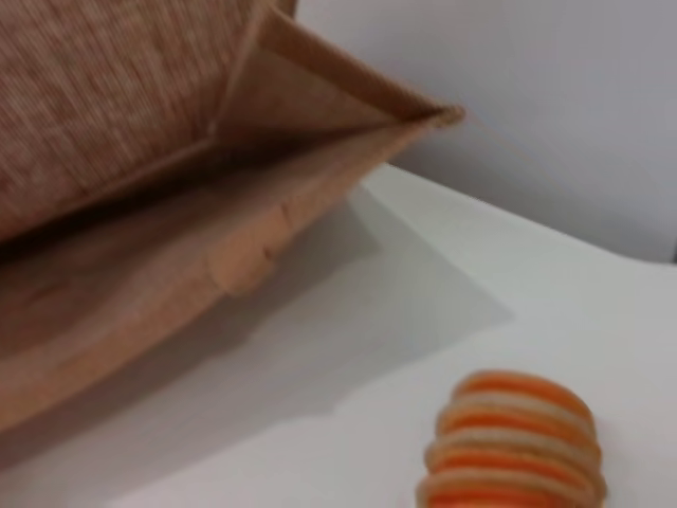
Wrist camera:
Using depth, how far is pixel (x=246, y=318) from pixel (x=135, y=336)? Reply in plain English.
Somewhere around 8.2 cm.
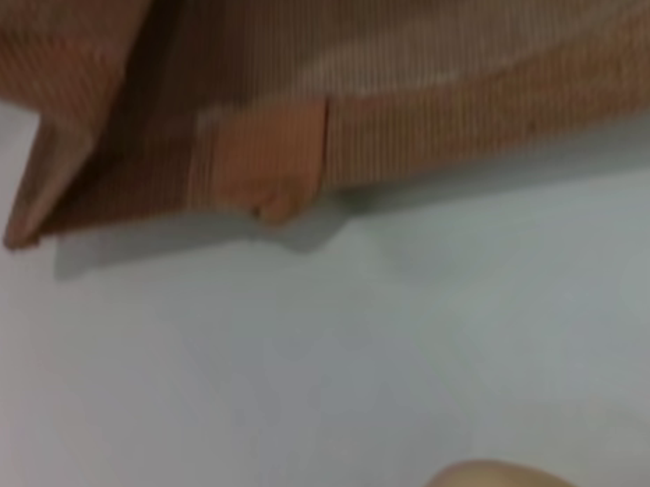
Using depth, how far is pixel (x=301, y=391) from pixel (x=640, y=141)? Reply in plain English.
Somewhere around 13.0 cm.
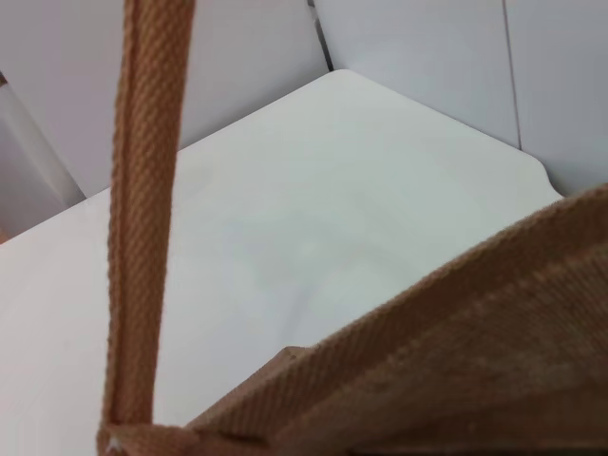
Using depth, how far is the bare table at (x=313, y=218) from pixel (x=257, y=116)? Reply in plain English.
Somewhere around 30.9 cm.
